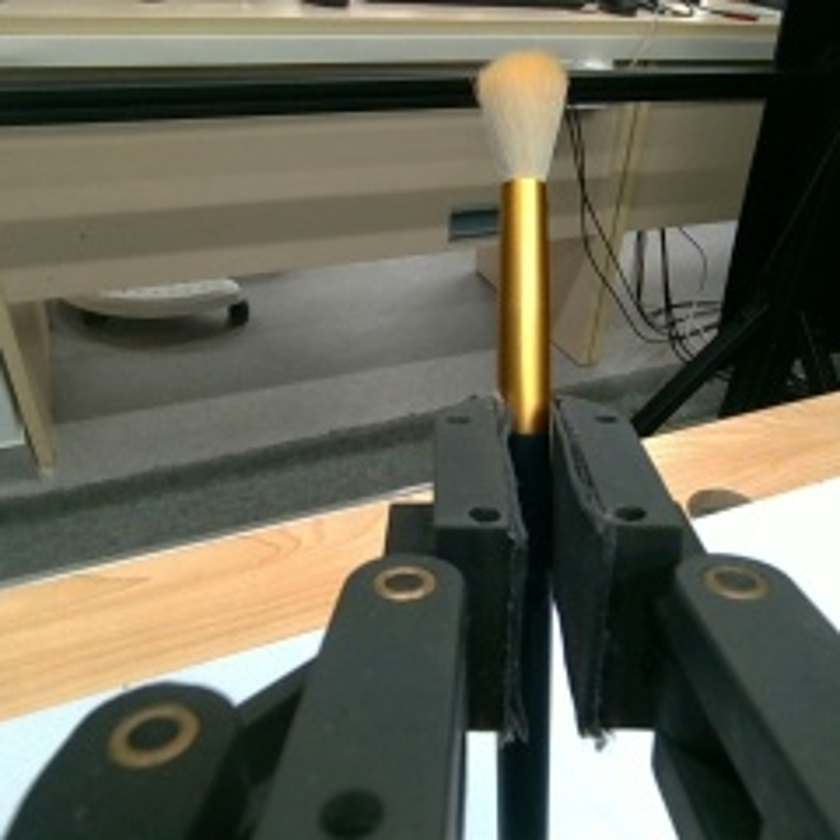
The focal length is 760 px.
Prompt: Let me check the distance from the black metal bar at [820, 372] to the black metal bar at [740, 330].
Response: About 17.3cm

